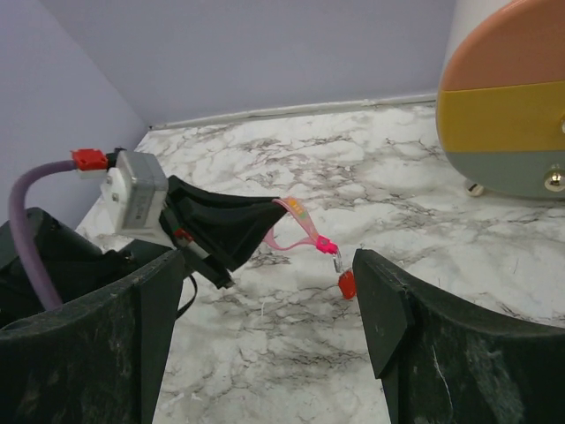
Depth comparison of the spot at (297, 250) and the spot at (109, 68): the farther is the spot at (109, 68).
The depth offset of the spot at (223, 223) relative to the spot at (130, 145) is -63.4 centimeters.
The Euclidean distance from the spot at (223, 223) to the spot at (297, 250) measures 22.3 centimeters.
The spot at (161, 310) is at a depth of 12.1 centimeters.
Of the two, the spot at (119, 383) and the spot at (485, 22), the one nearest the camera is the spot at (119, 383).
